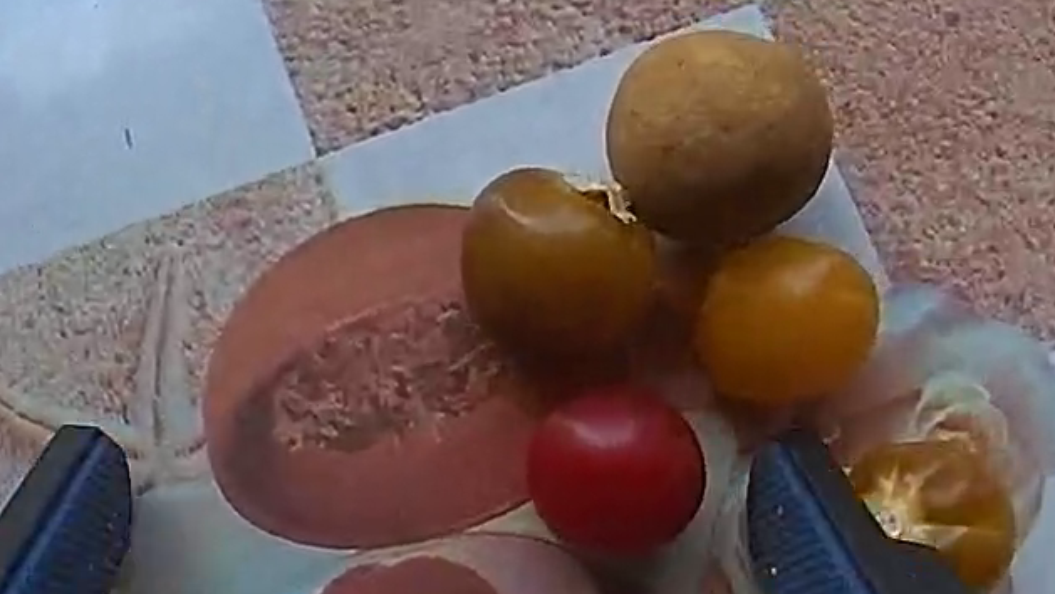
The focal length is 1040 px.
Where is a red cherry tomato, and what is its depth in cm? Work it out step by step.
Location: (616, 470)
Opposite edges: (553, 535), (679, 409)
Size in pixels = sqrt((679 - 553)^2 + (535 - 409)^2) = 178 px
Physical size ≈ 2.0 cm
Depth = focal length * physical size / size in pixels = 1040 * 2.0 / 178 = 11.7 cm
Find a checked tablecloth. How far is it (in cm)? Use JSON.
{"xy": [25, 14], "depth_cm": 14.0}
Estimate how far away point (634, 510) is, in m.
0.108
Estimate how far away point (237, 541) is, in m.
0.119
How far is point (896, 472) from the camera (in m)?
0.108
